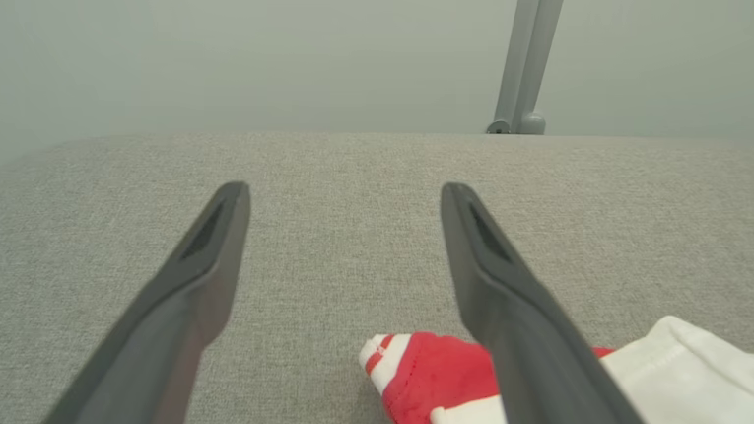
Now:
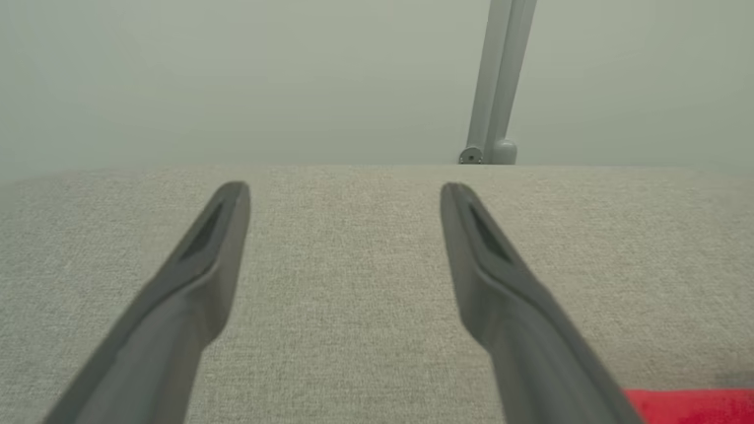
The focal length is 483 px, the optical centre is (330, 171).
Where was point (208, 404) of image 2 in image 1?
[255, 352]
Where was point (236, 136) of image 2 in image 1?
[263, 106]
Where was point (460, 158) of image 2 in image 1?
[488, 130]
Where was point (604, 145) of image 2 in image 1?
[636, 119]
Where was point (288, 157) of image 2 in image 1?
[314, 128]
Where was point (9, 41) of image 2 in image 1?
[40, 10]
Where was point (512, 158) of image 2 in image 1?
[541, 130]
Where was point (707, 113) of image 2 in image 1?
[744, 88]
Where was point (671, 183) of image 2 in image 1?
[710, 154]
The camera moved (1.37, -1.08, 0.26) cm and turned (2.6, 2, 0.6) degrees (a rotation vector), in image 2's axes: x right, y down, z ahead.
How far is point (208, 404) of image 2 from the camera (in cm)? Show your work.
Match in image 1: (255, 352)
Lens distortion: small
Corrected for the turn = (255, 352) rotated by (-2.6, -2, -0.6) degrees = (238, 380)
Parallax in x = 238 - 208 = 30 px
Pixels from centre = 238 - 330 = -92 px
Depth = (focal length · move right - pixels from centre · move ahead) / parallax = (483 · 1.37 - (-92) · 0.26) / 30 = (661.71 - (-23.92)) / 30 = 685.63 / 30 = 22.9 cm
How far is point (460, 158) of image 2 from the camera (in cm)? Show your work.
Match in image 1: (488, 130)
Lens distortion: small
Corrected for the turn = (488, 130) rotated by (-2.6, -2, -0.6) degrees = (469, 151)
Parallax in x = 469 - 460 = 9 px, too small to triangulate
Depth ≈ 77.5 cm
